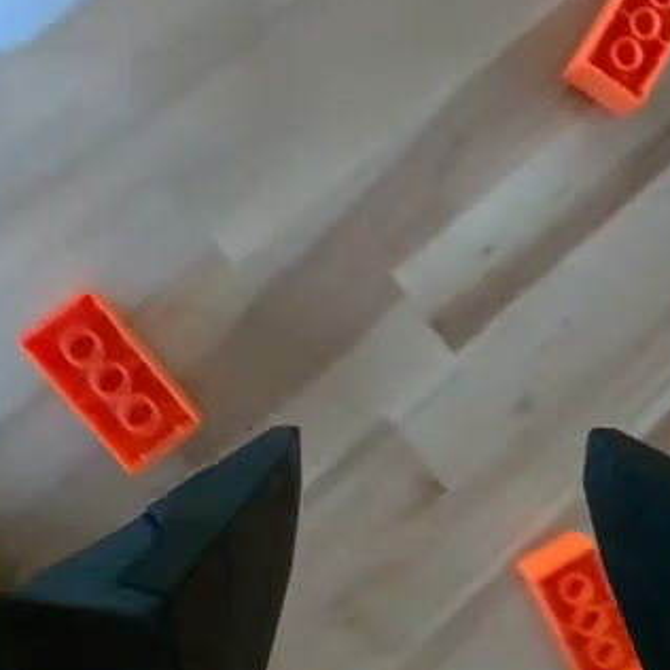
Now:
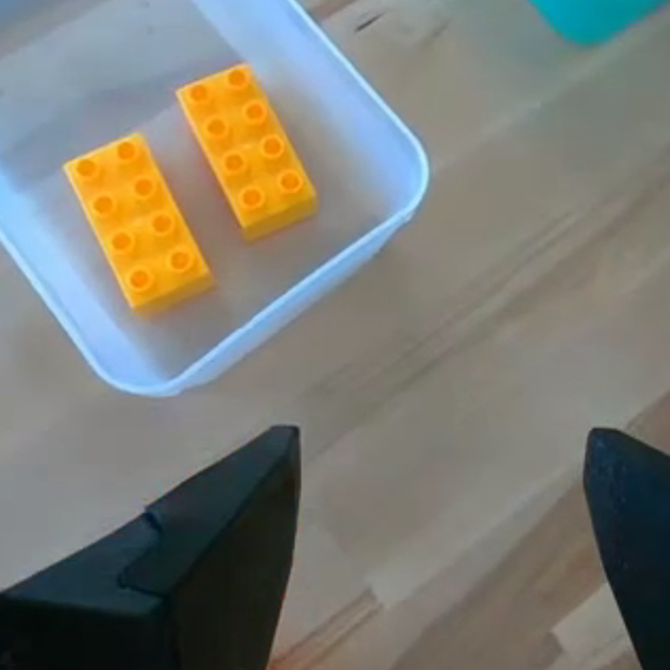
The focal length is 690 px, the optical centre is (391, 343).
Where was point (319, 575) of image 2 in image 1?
[163, 235]
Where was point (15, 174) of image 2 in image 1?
out of view
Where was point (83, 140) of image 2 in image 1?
out of view
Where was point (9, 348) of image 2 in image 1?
out of view
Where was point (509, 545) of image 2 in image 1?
[349, 201]
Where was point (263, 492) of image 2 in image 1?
on the gripper
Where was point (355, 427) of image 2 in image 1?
[187, 90]
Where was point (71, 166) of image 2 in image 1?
out of view
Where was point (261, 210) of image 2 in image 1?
out of view
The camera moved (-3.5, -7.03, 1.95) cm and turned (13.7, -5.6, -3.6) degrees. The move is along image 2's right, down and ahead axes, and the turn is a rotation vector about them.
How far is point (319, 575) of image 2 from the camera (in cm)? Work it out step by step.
In image 1: (163, 235)
Lens distortion: small
Corrected for the turn = (163, 235) rotated by (-13.7, 5.6, 3.6) degrees = (240, 390)
Parallax in y = 390 - 575 = -185 px
Pixels from centre = 390 - 343 = 47 px
Depth = (focal length · move down - pixels from centre · move ahead) / parallax = (690 · (-7.03) - 47 · 1.95) / (-185) = (-4850.7 - 91.65) / (-185) = -4942.35 / (-185) = 26.7 cm
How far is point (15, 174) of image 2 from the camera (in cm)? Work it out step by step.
In image 1: out of view, so can't triangulate
Depth ≈ 28.1 cm
